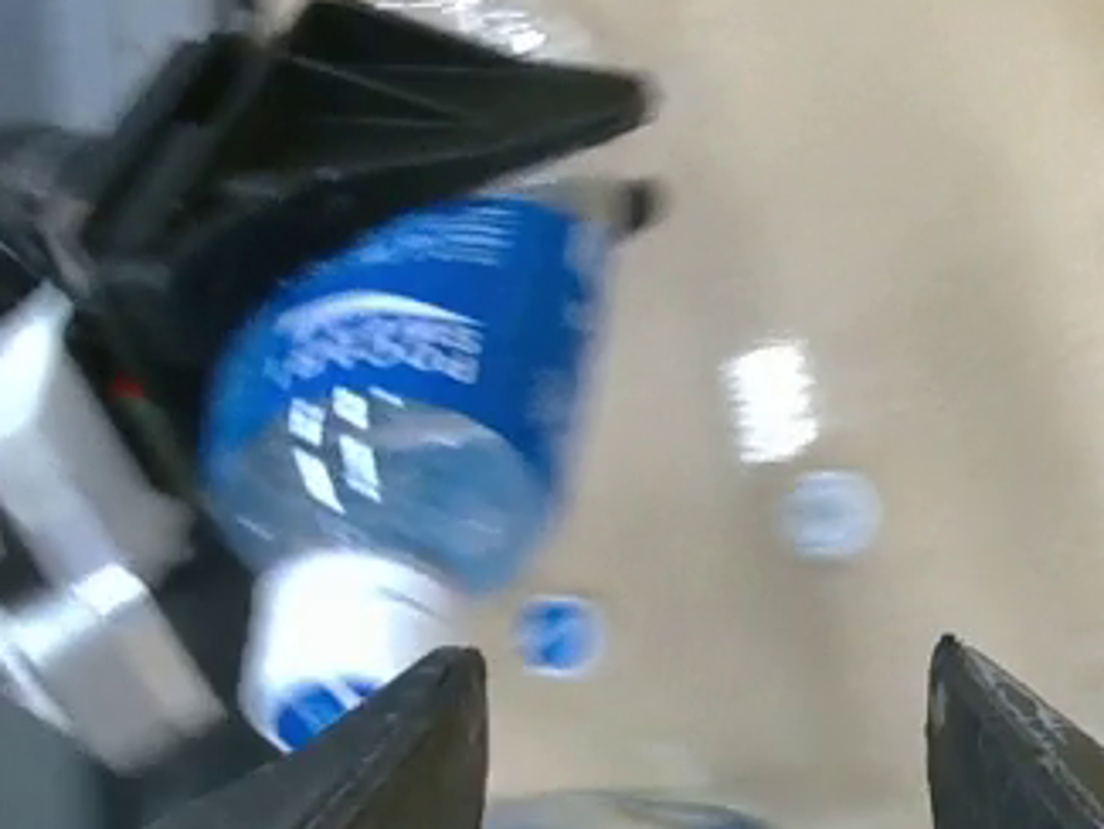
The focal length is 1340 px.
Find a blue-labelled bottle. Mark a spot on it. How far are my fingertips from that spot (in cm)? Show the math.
Where the fingertips would meet: at (700, 674), depth: about 14.9 cm
Blue-labelled bottle: at (395, 406), depth: about 23.2 cm
Ahead = object depth - fingertip depth = 23.2 - 14.9 = 8.3 cm
Right of the fingertips: about -5.4 cm
Down from the fingertips: about -3.6 cm
Distance = sqrt(ahead^2 + right^2 + down^2) = sqrt(8.3^2 + (-5.4)^2 + (-3.6)^2) = 10.5 cm
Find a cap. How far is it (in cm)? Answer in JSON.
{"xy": [341, 620], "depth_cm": 21.5}
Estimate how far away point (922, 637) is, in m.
0.436
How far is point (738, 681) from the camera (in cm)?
45.8
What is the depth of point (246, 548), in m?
0.234
